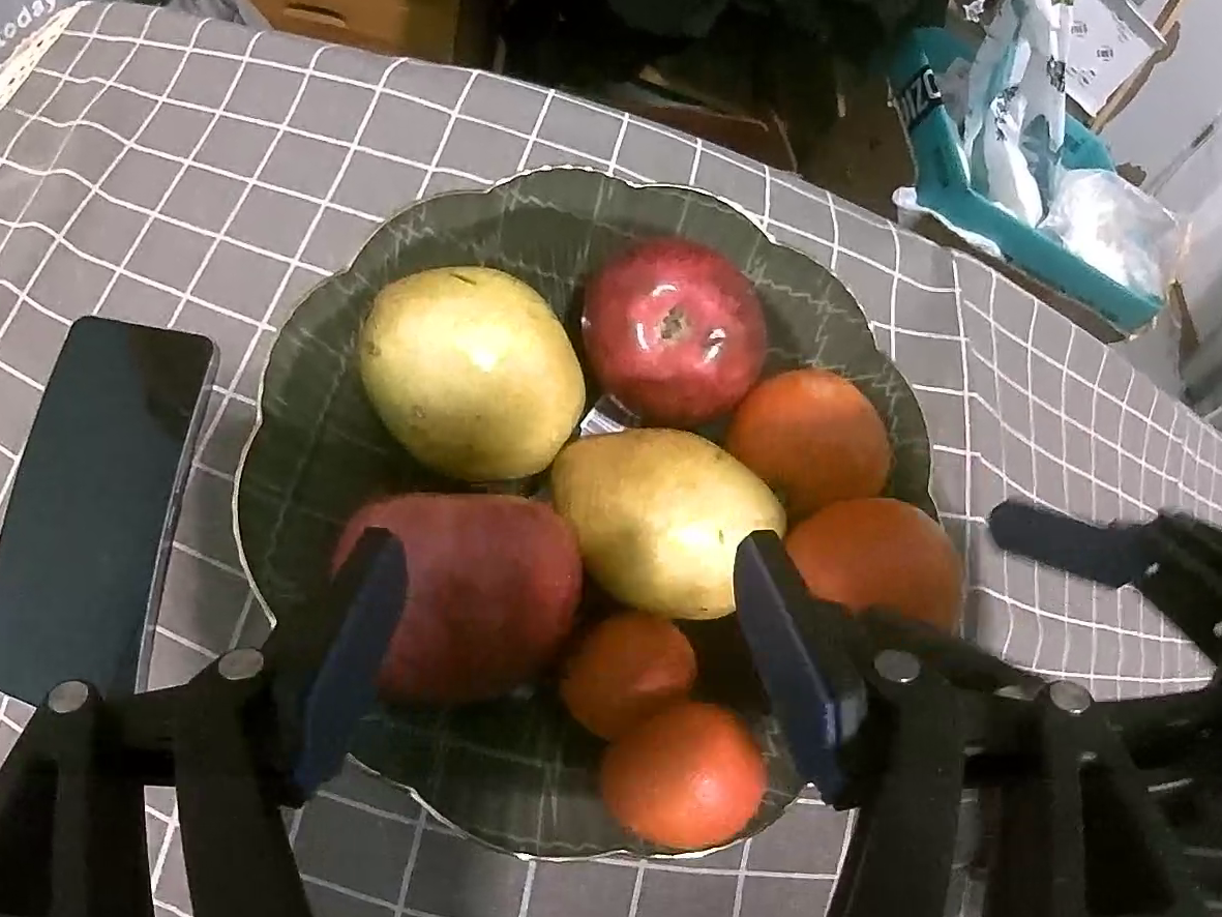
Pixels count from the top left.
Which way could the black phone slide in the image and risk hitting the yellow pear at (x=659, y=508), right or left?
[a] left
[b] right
[b]
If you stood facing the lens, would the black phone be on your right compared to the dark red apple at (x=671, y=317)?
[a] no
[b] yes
[b]
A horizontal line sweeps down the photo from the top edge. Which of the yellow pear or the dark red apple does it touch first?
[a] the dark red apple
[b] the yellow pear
[a]
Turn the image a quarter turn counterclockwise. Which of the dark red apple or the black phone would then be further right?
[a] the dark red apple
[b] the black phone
[b]
